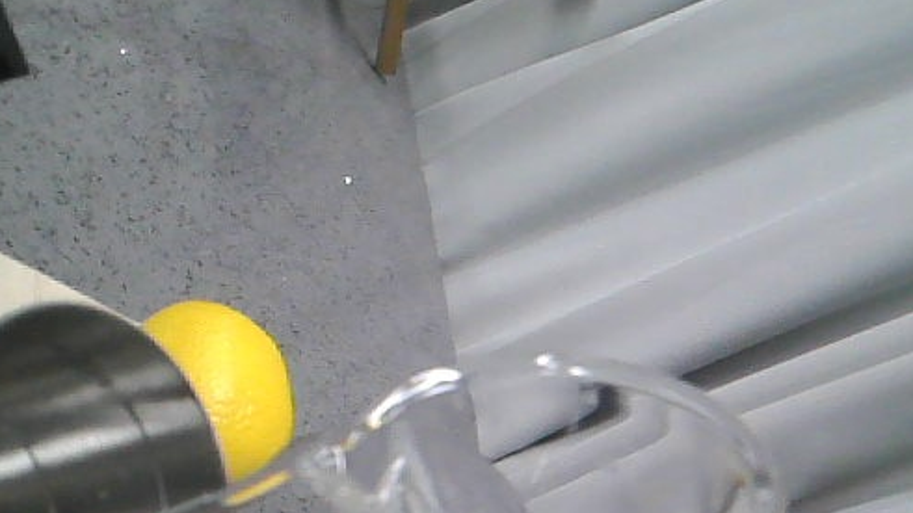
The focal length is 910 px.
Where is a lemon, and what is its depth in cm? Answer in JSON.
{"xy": [237, 370], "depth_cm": 33.1}
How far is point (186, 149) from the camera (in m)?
0.497
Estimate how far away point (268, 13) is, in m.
0.661
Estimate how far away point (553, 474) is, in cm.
14.9
